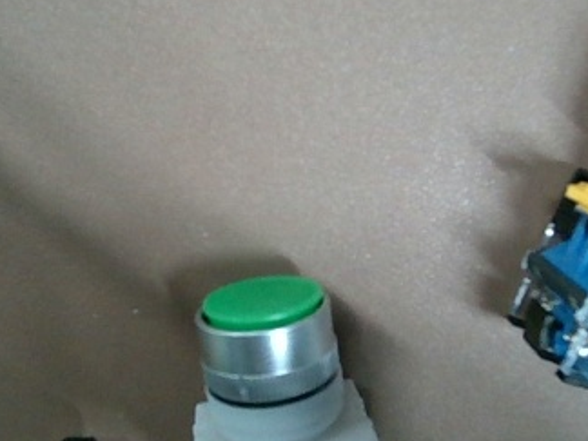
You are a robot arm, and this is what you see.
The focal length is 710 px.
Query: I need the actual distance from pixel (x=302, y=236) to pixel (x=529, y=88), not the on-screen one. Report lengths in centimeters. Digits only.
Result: 5.7
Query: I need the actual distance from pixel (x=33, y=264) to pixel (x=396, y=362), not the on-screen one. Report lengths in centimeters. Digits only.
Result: 8.2
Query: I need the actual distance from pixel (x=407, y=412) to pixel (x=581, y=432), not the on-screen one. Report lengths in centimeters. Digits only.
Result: 4.4
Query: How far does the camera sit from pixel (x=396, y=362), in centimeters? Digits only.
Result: 15.9
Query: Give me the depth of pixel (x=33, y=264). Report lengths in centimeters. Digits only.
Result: 14.5
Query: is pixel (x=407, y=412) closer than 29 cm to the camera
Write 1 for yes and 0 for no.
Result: 1
